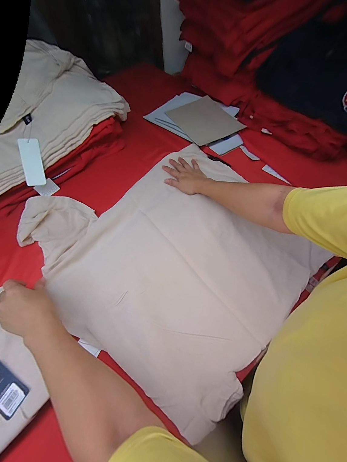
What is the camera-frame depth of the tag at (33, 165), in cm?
45.2
